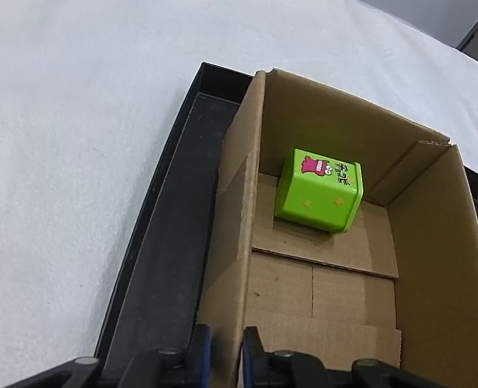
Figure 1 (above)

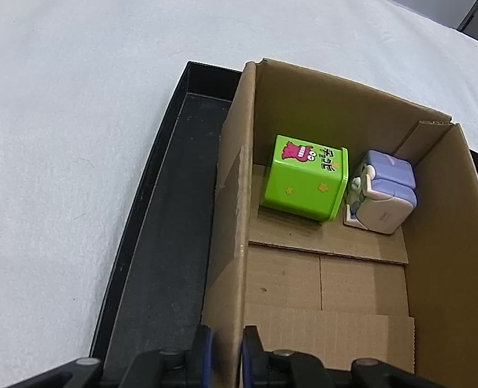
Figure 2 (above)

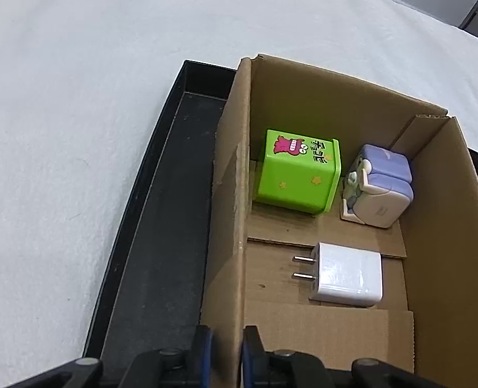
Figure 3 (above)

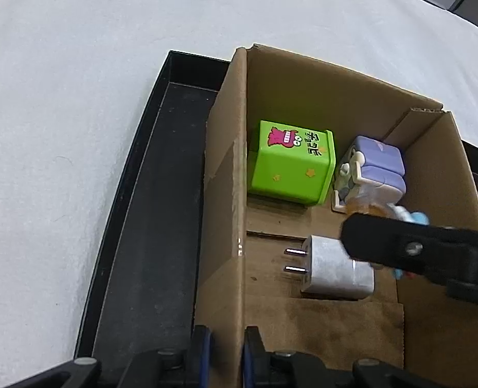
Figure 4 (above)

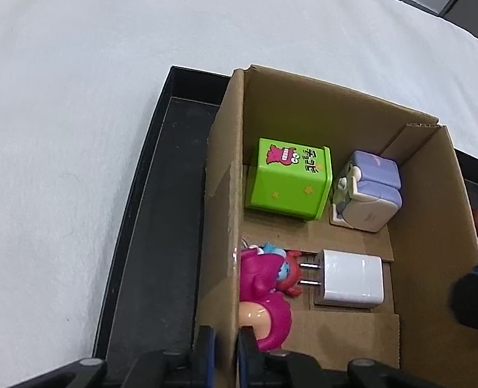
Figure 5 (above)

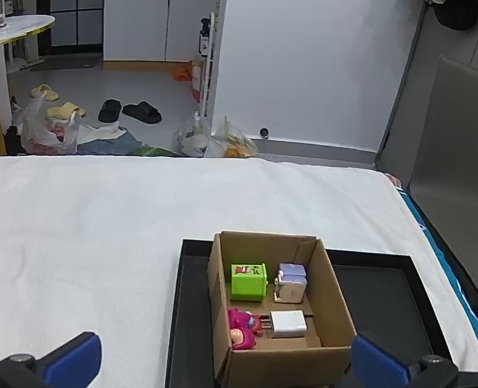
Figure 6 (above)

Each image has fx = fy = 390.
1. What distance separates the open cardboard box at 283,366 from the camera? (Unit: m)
0.382 meters
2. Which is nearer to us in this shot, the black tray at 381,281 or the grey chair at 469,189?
the black tray
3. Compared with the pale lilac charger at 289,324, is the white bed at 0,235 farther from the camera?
yes
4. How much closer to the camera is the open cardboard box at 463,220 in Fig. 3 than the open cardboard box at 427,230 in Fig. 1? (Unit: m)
0.039 meters
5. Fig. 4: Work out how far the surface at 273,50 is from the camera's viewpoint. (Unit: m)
0.216 meters
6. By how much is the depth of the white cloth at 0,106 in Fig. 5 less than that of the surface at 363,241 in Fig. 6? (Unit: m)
0.426 meters
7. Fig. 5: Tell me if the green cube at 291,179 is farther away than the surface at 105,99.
no
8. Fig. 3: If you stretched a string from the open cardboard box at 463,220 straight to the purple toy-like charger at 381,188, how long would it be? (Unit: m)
0.062 meters
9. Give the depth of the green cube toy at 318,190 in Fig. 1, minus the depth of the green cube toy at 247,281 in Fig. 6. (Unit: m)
-0.259 meters
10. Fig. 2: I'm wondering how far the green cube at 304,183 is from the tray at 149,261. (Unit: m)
0.112 meters
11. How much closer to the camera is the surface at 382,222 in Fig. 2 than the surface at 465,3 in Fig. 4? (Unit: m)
0.986 meters
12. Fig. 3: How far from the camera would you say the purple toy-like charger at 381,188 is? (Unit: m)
0.255 meters
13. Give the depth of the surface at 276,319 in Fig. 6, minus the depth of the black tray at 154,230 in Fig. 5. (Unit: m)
0.236 meters
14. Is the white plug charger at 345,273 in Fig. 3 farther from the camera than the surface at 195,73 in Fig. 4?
no
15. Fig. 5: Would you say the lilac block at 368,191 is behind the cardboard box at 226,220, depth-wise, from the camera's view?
yes
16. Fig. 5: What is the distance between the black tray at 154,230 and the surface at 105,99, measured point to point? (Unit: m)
0.131 meters
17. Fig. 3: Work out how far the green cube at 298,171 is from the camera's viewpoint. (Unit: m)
0.243 meters
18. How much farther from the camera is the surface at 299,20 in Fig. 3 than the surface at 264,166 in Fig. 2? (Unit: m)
0.150 meters
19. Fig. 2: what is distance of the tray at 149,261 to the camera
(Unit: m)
0.245 meters
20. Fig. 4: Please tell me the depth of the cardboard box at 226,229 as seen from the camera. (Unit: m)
0.159 meters
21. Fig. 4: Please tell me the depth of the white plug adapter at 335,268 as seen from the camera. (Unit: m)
0.242 meters
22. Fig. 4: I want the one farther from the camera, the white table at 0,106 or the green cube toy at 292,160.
the white table
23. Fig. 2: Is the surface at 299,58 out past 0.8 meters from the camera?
no
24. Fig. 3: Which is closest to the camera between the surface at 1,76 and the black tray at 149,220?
the black tray at 149,220
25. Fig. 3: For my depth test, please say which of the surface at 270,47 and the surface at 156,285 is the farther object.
the surface at 270,47
